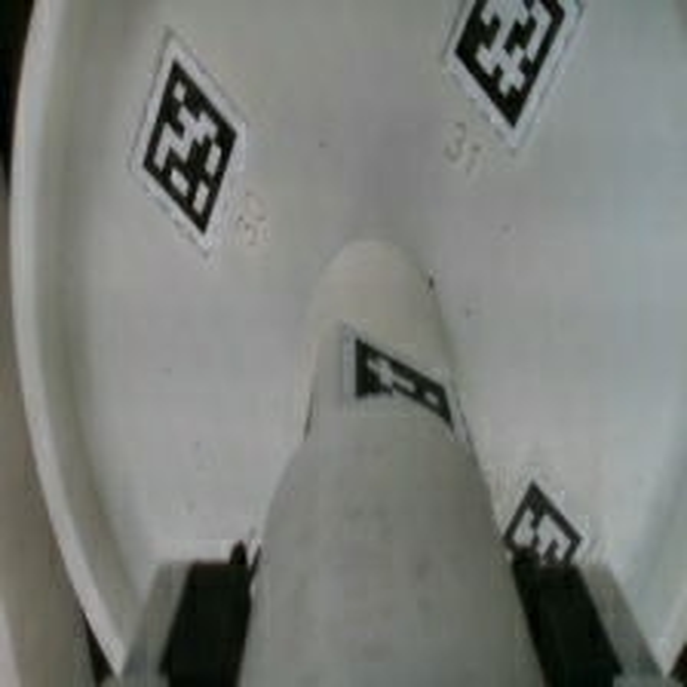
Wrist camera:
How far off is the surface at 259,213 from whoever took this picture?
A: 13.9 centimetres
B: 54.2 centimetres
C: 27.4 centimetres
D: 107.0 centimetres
A
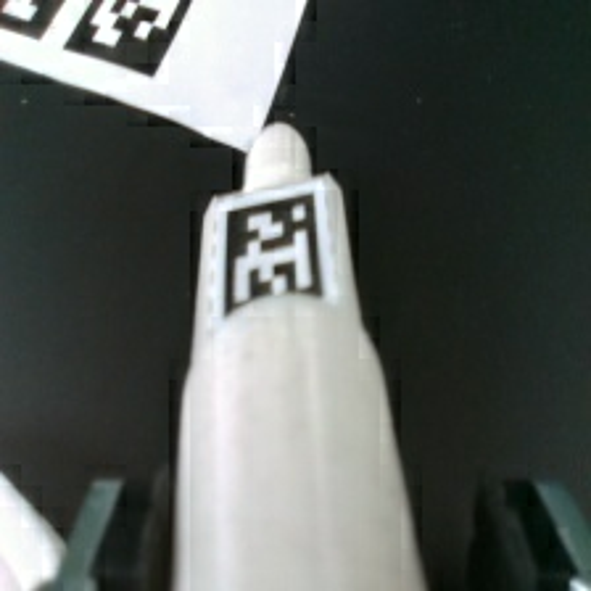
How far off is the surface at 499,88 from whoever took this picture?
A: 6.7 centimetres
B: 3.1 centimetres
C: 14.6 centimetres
C
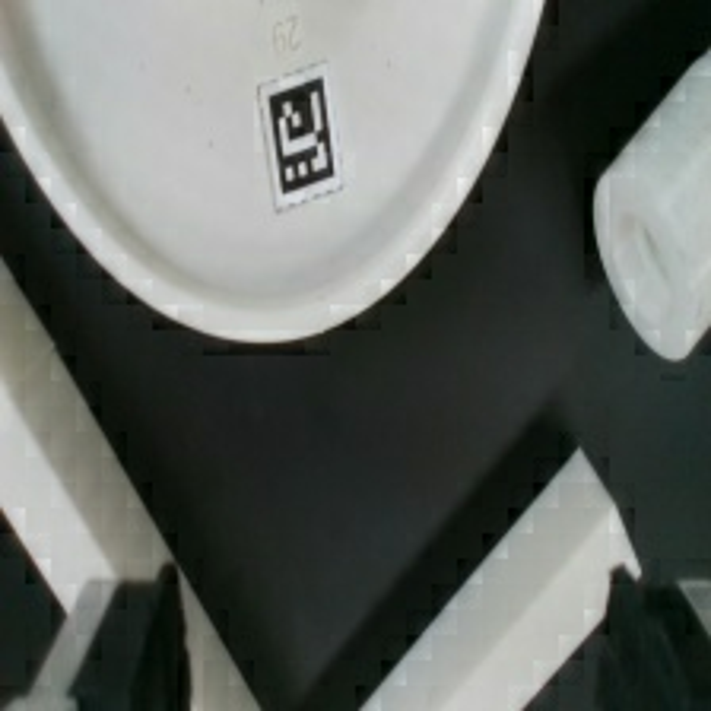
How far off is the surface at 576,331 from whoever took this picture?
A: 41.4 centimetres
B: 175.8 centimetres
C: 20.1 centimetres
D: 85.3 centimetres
C
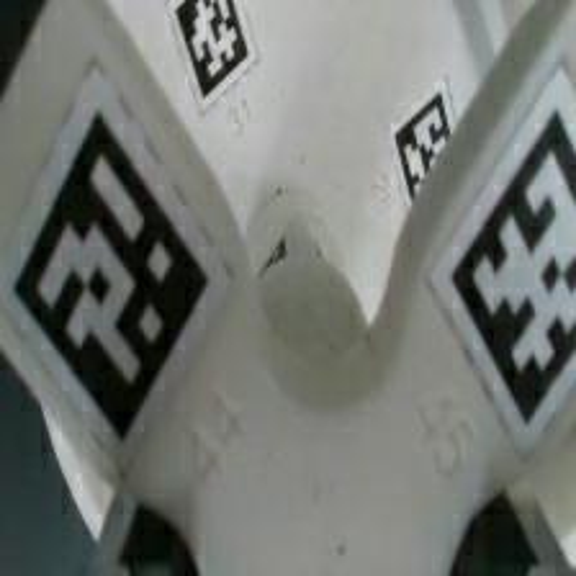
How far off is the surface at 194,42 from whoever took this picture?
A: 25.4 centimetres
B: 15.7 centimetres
B
